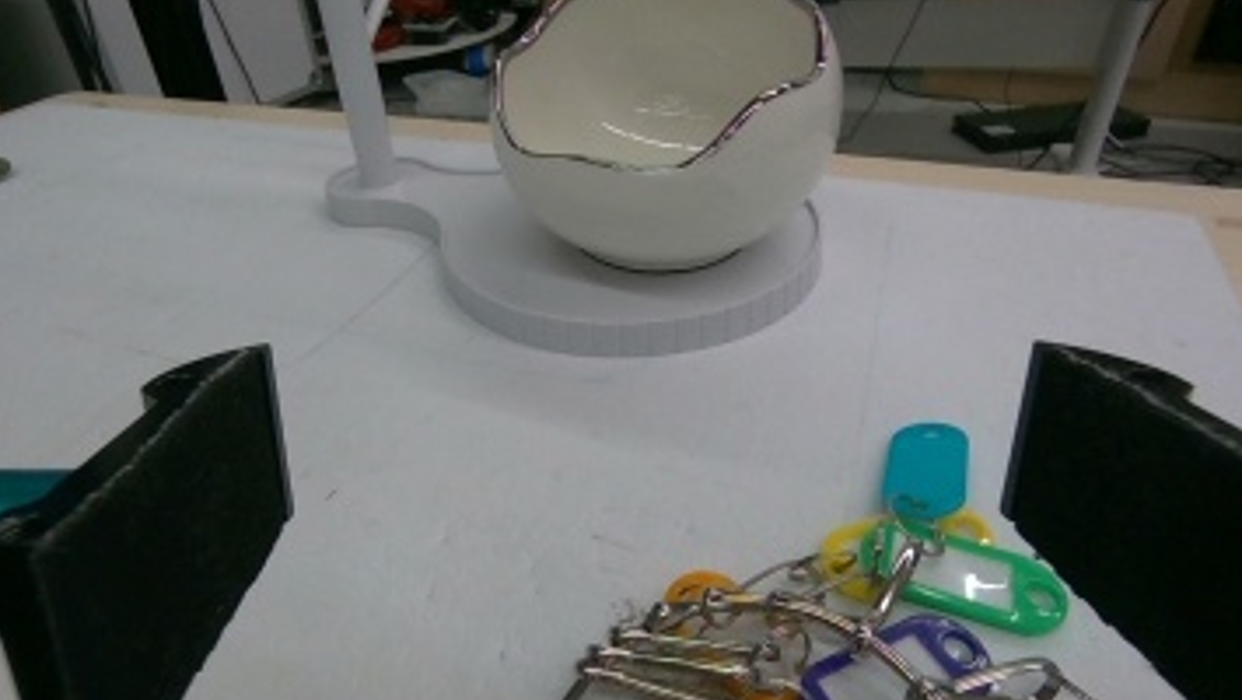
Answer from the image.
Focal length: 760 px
Should I tell someone to clear more table space for the teal tag at (925, 474) than for the white bowl at (669, 78)? -> no
If you covered the left half of this photo with your hand, would most of the teal tag at (925, 474) still be visible? -> yes
